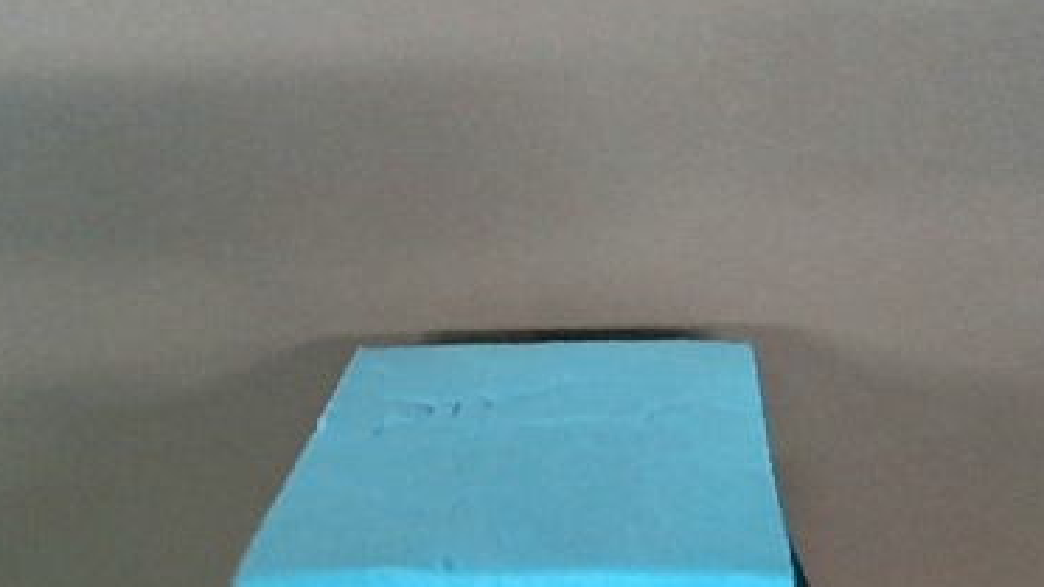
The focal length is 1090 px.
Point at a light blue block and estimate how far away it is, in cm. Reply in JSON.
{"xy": [517, 582], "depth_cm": 10.8}
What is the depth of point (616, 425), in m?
0.140
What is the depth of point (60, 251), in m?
0.186
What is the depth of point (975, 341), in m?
0.181
